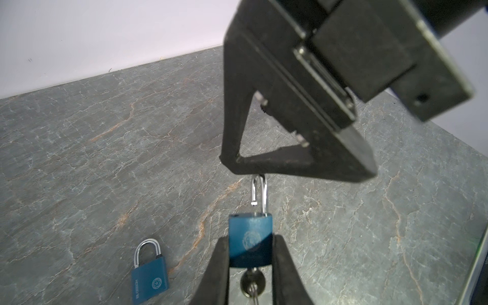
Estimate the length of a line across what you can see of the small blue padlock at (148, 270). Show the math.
Physical span: about 4.0 cm
Endpoints: (131, 272), (166, 270)
Apparent span = sqrt((166 - 131)^2 + (272 - 270)^2) = 35 px
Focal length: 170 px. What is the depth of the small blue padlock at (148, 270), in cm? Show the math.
Depth = focal length * physical span / apparent span = 170 * 4.0 / 35 = 19.4 cm
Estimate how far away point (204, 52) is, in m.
0.52
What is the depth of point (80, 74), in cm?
41.1
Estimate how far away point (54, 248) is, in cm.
22.2
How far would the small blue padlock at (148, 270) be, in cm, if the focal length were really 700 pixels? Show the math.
Depth = focal length * physical span / apparent span = 700 * 4.0 / 35 = 80.0 cm
